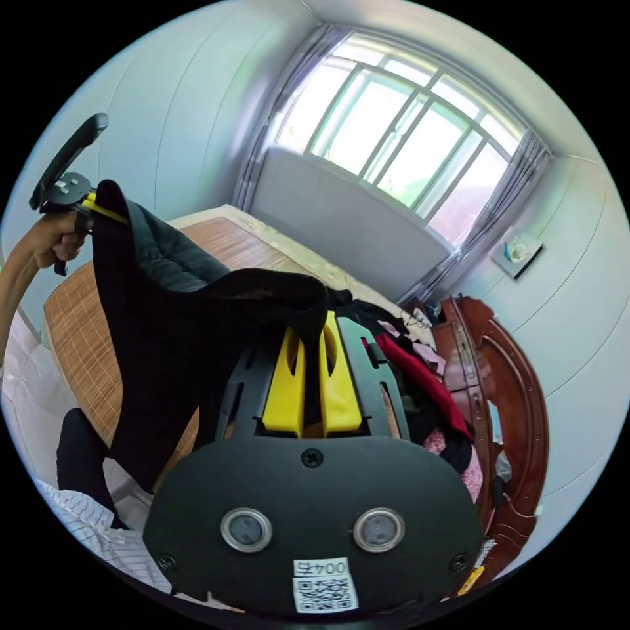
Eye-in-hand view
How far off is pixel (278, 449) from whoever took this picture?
4.7 cm.
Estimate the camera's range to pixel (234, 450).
4.5 cm.
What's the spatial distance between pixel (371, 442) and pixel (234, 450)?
4.3 cm.
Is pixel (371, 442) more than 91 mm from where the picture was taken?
No.
